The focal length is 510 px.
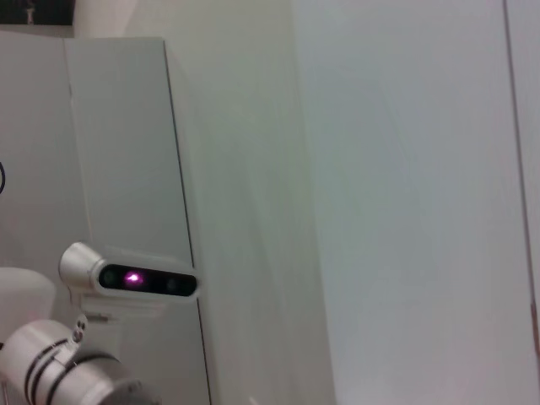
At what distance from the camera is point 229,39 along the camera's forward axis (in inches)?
53.28

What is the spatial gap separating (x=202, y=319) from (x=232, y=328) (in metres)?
0.395

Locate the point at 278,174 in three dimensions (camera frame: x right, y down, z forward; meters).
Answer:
(0.007, -0.068, 1.163)

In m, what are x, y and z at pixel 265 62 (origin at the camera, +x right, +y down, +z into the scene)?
(-0.023, -0.322, 1.160)

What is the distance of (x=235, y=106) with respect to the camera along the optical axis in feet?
4.481

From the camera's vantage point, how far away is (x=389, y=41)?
0.611 meters

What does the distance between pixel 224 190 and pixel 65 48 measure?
0.867 meters

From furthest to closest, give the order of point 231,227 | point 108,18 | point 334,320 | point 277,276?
point 108,18, point 231,227, point 277,276, point 334,320

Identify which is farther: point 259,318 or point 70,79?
point 70,79

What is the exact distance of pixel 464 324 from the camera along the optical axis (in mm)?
564

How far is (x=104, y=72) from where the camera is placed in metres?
1.908

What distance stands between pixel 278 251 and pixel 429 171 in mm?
675

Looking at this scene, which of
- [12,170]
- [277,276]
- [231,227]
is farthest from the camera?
[12,170]

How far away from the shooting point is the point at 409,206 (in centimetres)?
62.1

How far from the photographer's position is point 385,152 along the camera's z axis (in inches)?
25.59

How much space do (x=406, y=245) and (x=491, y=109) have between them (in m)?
0.213

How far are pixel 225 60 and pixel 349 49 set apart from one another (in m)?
0.767

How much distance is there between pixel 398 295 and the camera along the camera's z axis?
67.4 cm

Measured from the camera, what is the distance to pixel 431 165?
57.3 cm

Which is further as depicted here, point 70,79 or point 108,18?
point 108,18

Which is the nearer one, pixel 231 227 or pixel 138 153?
pixel 231 227

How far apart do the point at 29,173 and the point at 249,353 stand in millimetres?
1043

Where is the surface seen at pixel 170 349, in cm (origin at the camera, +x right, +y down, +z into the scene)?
(-42.0, 58.5, 205.9)
